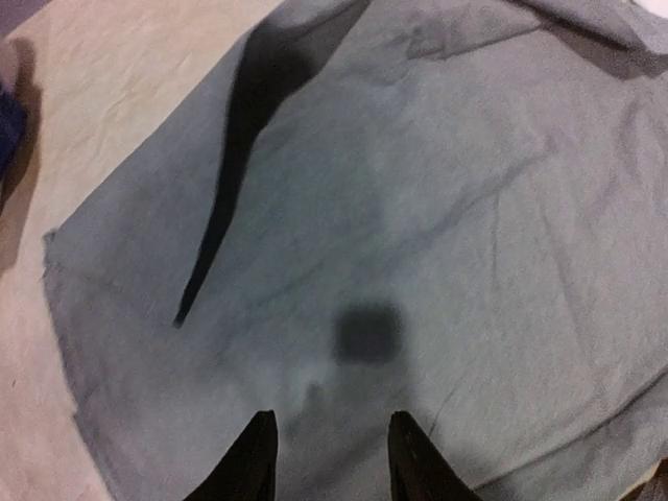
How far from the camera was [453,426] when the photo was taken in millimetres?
175

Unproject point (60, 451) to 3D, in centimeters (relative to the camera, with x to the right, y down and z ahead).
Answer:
(-20.6, 15.7, 18.3)

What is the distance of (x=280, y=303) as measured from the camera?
0.625ft

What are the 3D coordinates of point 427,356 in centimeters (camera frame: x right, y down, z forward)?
(5.2, 6.1, 18.2)

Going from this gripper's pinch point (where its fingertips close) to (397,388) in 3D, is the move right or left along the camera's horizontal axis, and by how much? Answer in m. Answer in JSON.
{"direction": "right", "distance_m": 0.035}

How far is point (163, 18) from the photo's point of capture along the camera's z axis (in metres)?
0.226

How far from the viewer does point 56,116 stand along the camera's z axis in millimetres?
219

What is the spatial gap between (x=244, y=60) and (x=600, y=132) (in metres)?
0.241

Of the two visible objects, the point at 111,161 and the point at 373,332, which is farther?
the point at 111,161

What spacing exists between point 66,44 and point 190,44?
150 mm

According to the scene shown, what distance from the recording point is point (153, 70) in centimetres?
21.8

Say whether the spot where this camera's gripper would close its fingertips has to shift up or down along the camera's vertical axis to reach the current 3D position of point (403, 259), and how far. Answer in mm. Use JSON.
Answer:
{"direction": "up", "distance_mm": 45}

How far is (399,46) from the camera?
19.7 centimetres

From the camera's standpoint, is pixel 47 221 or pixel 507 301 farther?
pixel 47 221

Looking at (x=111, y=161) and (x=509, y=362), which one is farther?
(x=111, y=161)

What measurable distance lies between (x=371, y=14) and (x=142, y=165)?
17.2cm

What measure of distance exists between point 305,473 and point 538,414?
142 mm

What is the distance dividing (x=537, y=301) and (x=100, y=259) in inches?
10.75

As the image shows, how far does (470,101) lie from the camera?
7.99 inches

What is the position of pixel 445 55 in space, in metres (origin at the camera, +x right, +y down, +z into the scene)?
(0.076, -0.127, 0.207)

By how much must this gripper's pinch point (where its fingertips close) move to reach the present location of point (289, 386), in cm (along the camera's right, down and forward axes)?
(-2.3, 2.6, 9.2)

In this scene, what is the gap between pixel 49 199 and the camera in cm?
20.9

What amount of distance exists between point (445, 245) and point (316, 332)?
85 millimetres

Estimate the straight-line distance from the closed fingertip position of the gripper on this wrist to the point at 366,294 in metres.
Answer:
0.099

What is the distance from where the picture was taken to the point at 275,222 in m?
0.195
